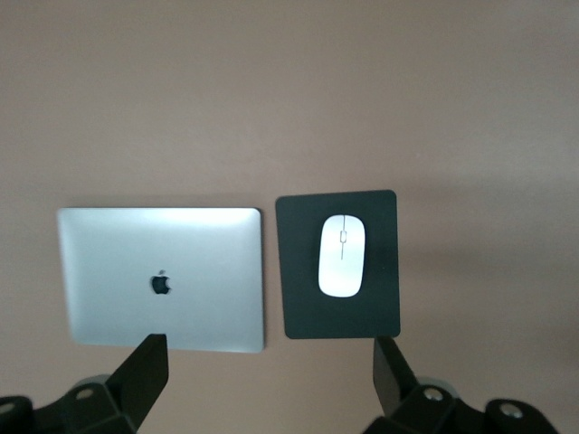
planar gripper move to the mouse at (342, 243)	right 76mm and up 5mm
the mouse at (342, 243) approach depth from the fingertips	304mm
gripper tip distance to the laptop at (174, 271)	378mm
